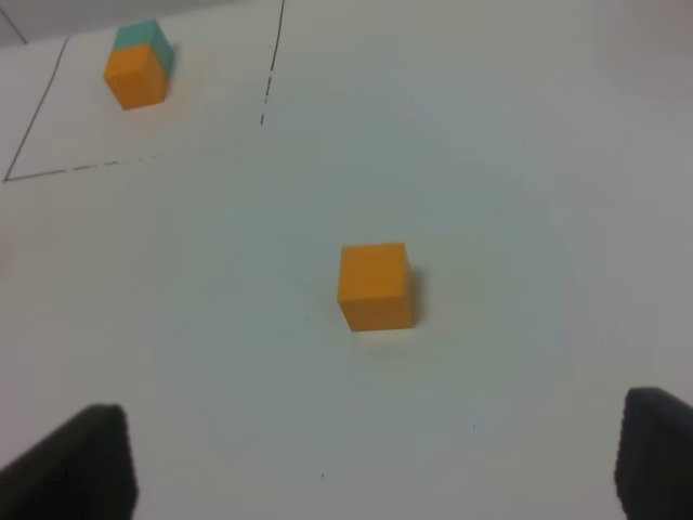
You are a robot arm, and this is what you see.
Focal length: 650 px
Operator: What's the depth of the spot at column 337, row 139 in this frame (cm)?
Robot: 53.3 centimeters
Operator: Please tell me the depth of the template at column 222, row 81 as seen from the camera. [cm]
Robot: 62.3 centimeters
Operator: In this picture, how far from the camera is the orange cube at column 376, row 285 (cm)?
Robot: 37.6 centimeters
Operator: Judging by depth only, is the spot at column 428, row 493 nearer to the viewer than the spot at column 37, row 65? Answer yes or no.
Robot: yes
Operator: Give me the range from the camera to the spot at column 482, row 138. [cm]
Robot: 49.3 centimeters
